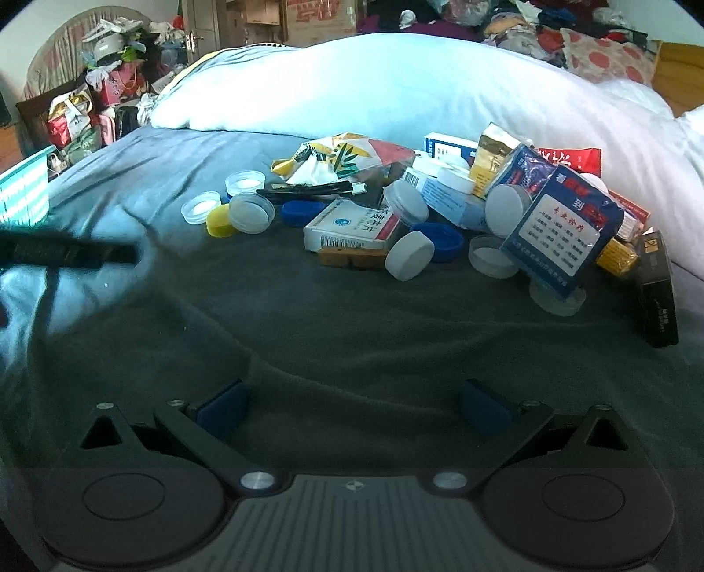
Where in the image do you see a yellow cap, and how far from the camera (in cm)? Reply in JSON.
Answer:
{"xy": [218, 221], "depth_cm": 26.2}

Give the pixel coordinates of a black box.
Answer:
(658,290)

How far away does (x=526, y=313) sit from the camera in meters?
0.19

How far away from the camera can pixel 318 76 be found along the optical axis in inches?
15.80

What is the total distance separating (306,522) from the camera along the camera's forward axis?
4.5 cm

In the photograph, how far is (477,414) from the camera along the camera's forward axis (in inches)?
4.60

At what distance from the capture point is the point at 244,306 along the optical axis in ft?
0.67

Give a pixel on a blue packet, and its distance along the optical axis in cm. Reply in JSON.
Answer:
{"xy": [562, 229], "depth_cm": 17.8}

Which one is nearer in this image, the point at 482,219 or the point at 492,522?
the point at 492,522

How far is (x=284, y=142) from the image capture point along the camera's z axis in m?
0.46

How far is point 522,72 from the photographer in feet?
0.85

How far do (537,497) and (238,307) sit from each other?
195 mm

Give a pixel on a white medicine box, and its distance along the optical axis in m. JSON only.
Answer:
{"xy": [352, 225], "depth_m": 0.231}

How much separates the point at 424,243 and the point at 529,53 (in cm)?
154.8

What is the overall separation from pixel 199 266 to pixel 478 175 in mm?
249

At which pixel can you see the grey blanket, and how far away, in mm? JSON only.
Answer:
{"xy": [352, 334], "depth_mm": 183}

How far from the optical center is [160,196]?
0.34 m

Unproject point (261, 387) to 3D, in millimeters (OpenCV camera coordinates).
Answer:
(-49, 42, 155)

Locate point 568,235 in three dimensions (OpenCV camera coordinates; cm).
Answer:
(13.4, -4.3, 17.6)

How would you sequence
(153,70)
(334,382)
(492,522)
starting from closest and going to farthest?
(492,522), (334,382), (153,70)

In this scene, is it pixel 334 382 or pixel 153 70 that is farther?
pixel 153 70

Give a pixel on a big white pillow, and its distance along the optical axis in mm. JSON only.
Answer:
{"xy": [418, 88], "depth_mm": 327}

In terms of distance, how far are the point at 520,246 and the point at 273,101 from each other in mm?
473
